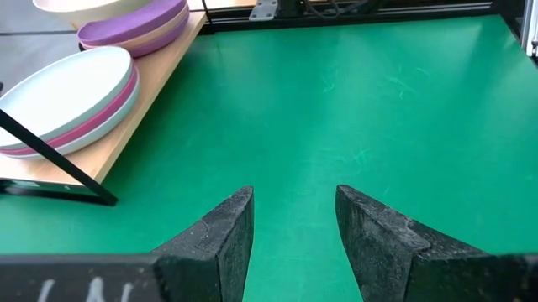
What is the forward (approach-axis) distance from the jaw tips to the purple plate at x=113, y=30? 349 mm
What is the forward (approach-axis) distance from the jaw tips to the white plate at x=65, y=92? 264 mm
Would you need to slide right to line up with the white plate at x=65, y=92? nope
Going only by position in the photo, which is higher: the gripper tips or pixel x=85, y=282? the gripper tips
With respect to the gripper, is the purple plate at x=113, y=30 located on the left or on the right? left
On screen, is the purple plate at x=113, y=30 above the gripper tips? yep
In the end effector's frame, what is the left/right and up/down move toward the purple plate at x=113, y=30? left by 250 mm and up by 92 mm
